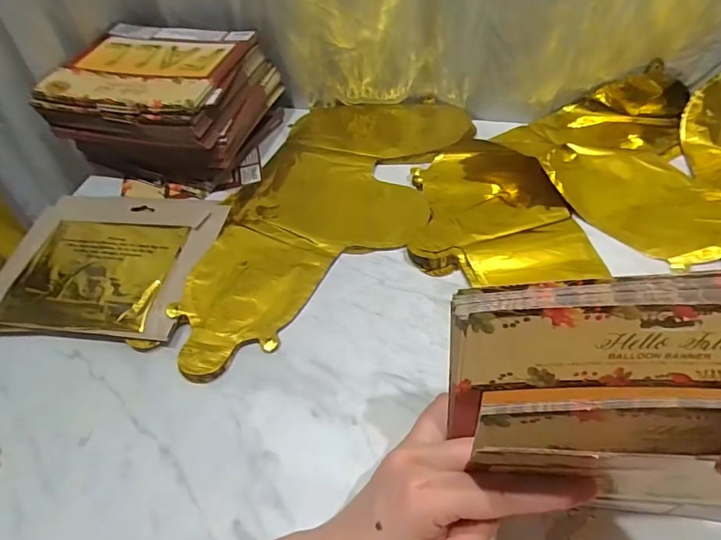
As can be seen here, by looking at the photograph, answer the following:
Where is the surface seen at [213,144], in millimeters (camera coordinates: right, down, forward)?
(-151, -130, 486)

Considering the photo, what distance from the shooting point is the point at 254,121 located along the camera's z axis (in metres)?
0.551

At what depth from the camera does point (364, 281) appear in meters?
0.429

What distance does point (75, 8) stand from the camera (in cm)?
53.1

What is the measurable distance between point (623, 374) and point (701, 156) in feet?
1.311

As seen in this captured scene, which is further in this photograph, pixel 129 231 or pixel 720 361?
pixel 129 231

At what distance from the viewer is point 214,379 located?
15.03 inches

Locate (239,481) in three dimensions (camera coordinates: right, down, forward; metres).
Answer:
(-0.085, 0.150, 0.336)

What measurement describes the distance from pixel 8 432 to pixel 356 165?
39.9 centimetres

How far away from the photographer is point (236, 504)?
0.326m

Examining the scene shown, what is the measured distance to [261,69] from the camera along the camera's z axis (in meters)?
0.562

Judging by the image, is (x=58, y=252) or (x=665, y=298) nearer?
(x=665, y=298)

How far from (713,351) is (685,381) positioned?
0.022 meters

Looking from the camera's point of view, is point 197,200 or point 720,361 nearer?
point 720,361

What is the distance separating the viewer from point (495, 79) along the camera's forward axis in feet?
1.758

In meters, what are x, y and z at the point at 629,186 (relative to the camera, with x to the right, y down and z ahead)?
(0.279, -0.087, 0.469)

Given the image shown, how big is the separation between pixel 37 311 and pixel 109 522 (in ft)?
0.856

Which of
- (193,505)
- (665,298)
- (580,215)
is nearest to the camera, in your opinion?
(665,298)

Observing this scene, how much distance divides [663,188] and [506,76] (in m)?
0.210

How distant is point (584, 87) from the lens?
0.551 metres

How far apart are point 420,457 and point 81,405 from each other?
0.939 ft

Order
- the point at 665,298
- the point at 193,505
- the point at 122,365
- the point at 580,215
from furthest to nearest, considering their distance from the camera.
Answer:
the point at 580,215
the point at 122,365
the point at 193,505
the point at 665,298

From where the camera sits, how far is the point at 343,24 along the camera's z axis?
0.525 metres
